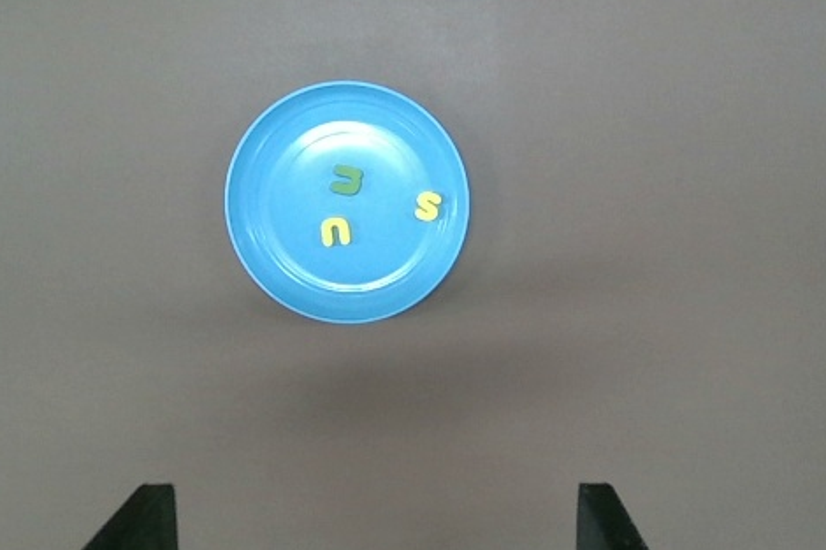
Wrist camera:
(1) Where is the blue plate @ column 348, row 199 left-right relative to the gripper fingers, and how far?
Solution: left by 51 mm
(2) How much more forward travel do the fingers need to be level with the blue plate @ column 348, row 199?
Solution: 412 mm
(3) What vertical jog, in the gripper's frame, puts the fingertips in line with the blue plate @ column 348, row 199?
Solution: up by 61 mm
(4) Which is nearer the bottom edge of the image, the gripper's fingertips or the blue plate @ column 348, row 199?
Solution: the gripper's fingertips
